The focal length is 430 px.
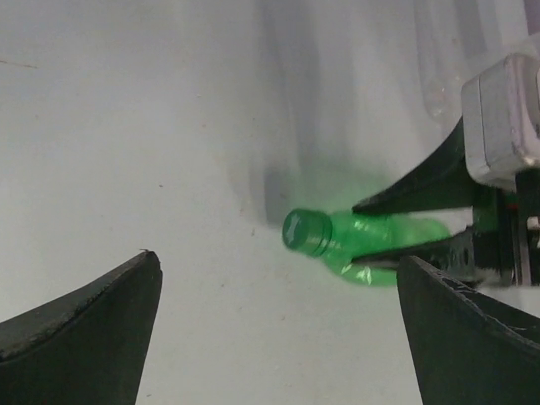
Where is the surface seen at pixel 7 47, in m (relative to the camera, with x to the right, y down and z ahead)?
(-0.128, -0.076, 0.216)

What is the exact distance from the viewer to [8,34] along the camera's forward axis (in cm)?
21.7

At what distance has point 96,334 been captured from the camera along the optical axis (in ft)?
0.33

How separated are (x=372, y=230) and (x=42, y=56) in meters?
0.22

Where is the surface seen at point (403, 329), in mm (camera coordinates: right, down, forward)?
(118, 112, 373)

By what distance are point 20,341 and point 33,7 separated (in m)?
0.21

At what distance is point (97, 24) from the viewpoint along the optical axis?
0.25 metres

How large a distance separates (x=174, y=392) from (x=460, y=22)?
1.774 ft

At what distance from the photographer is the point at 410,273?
13.1 cm

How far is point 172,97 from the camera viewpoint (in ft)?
0.88

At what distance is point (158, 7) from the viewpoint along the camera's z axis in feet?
0.90

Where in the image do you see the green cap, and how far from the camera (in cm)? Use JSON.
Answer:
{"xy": [306, 231], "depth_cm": 27.1}

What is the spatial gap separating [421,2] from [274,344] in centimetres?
41.5

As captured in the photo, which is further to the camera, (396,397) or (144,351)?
(396,397)

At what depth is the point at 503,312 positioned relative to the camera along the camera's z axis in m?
0.09

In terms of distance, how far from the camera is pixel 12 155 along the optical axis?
0.686 ft

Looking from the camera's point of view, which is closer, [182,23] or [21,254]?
[21,254]

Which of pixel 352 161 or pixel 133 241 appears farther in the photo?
pixel 352 161
